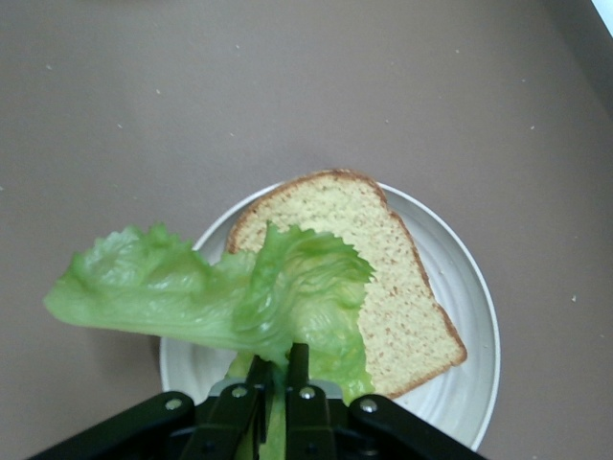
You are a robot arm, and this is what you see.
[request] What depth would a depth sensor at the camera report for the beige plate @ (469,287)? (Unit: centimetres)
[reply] Close to 23.5 cm.
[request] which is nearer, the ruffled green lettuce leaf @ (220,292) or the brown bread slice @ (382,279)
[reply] That would be the ruffled green lettuce leaf.
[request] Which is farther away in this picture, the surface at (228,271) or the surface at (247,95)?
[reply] The surface at (247,95), by depth.
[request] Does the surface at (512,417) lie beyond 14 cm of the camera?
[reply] Yep
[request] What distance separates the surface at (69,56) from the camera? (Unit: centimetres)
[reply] 25.5 cm, roughly.
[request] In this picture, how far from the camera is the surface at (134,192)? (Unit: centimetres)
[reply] The camera is 24.1 cm from the surface at (134,192).
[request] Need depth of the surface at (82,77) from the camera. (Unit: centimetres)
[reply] Maybe 25.3 cm.
